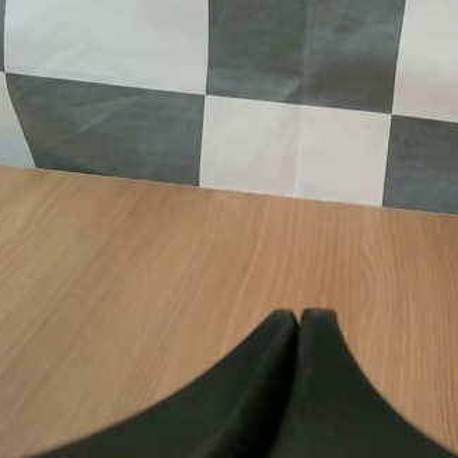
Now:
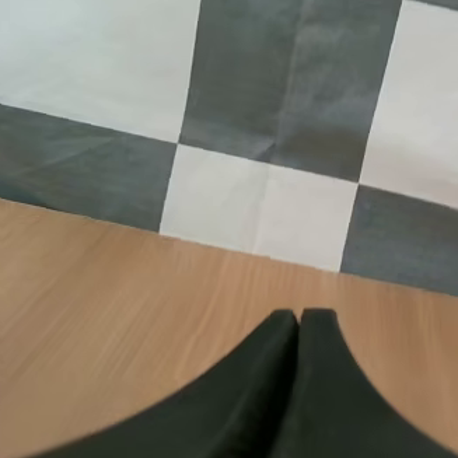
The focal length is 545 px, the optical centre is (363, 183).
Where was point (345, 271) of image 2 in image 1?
[387, 205]
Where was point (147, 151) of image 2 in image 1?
[177, 106]
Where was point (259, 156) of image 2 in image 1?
[288, 97]
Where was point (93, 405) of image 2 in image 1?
[155, 351]
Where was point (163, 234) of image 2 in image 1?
[203, 187]
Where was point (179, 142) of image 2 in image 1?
[207, 93]
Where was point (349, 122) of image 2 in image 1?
[375, 51]
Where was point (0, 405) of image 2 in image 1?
[70, 357]
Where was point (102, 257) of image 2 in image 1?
[148, 214]
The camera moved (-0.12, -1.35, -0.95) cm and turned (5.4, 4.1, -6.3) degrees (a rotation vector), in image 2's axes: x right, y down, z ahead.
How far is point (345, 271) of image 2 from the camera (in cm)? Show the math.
In image 1: (387, 205)
Lens distortion: small
With the camera's turn undone = (387, 205) rotated by (-5.4, -4.1, 6.3) degrees = (343, 257)
Shift in y = 257 − 271 = -14 px
Pixels from centre = 257 − 183 = 74 px
Depth = (focal length × move down − pixels from centre × move ahead) ÷ shift = (545 × (-1.35) − 74 × (-0.95)) ÷ (-14) = (-735.75 − (-70.3)) ÷ (-14) = -665.45 ÷ (-14) = 47.5 cm
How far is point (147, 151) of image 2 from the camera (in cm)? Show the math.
In image 1: (177, 106)
Lens distortion: small
With the camera's turn undone = (177, 106) rotated by (-5.4, -4.1, 6.3) degrees = (142, 134)
Shift in y = 134 − 151 = -17 px
Pixels from centre = 134 − 183 = -49 px
Depth = (focal length × move down − pixels from centre × move ahead) ÷ shift = (545 × (-1.35) − (-49) × (-0.95)) ÷ (-17) = (-735.75 − 46.55) ÷ (-17) = -782.3 ÷ (-17) = 46.0 cm
